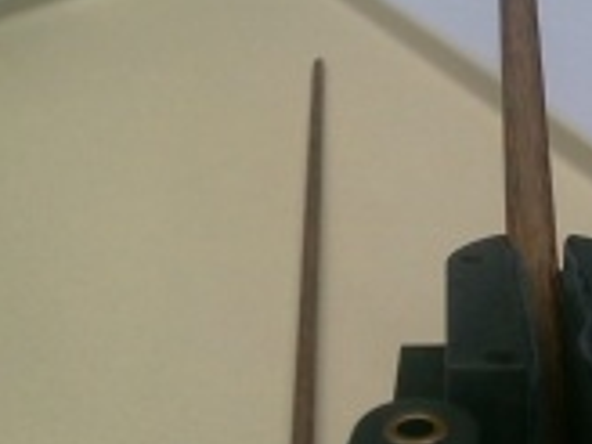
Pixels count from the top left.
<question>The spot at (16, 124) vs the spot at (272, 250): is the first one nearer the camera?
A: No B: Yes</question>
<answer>A</answer>
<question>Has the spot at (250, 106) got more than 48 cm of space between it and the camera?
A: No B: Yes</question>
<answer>A</answer>
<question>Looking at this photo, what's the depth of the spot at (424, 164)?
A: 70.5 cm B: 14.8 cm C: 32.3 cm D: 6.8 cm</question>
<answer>C</answer>
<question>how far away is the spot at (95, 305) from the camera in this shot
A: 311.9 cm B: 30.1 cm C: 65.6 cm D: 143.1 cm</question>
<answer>B</answer>
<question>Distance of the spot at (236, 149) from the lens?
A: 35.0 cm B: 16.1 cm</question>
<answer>A</answer>
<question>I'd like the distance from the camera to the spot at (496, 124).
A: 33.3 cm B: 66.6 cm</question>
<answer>A</answer>
